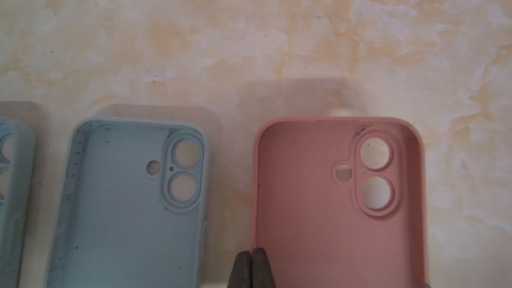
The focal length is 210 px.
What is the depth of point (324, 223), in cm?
10.1
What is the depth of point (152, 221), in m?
0.12
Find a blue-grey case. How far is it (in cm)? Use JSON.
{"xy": [123, 280], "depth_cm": 11.2}
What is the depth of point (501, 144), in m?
0.13
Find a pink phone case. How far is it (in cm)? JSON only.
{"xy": [346, 252], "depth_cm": 9.9}
